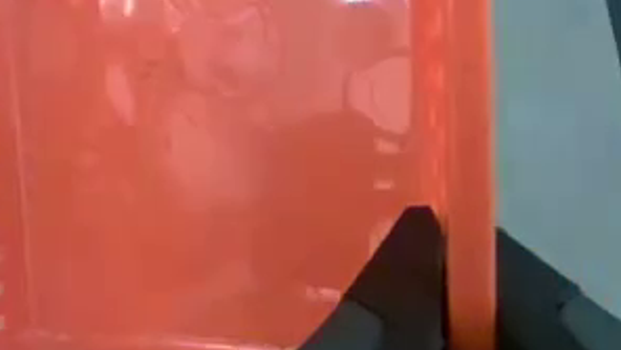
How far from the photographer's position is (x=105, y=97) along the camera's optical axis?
0.759 ft

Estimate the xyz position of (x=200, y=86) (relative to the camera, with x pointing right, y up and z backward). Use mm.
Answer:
(-35, 29, -223)

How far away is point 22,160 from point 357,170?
4.60 inches

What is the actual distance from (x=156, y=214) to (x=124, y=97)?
40 mm

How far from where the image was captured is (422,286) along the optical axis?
7.9 centimetres

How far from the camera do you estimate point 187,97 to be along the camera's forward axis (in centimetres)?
22.4

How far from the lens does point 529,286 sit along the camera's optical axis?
0.256ft

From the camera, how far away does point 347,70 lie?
20.8 cm

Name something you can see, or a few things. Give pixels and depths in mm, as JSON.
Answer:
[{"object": "orange basket", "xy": [462, 156], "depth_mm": 77}]

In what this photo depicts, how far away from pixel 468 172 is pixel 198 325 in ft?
0.568

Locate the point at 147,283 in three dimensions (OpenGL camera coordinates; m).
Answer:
(-0.054, -0.036, -0.236)

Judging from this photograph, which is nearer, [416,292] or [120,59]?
[416,292]

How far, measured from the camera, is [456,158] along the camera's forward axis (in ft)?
0.252

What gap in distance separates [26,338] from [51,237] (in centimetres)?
3.5

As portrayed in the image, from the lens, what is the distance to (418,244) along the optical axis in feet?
0.302

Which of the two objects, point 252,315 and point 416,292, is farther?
point 252,315

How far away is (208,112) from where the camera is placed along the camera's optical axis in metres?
0.223

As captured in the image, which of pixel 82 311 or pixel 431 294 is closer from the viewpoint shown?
pixel 431 294
